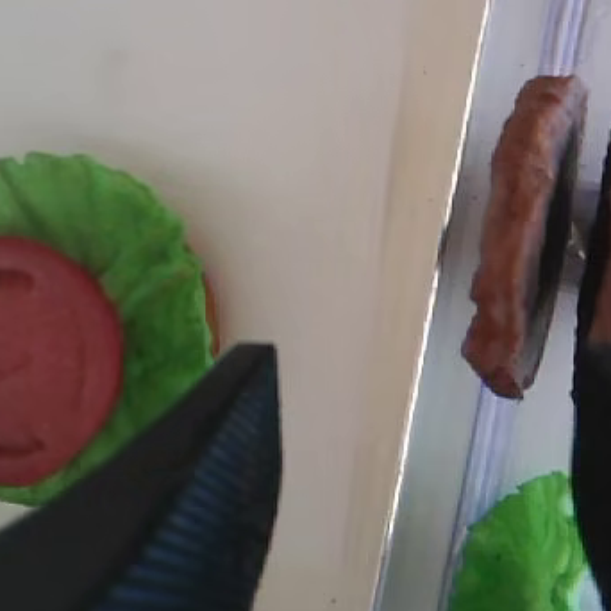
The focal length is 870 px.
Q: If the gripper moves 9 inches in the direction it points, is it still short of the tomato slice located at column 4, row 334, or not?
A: No.
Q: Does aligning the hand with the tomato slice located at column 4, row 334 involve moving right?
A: No.
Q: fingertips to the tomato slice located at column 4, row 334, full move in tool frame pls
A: Left: 5.5 inches, down: 2.9 inches, forward: 6.1 inches.
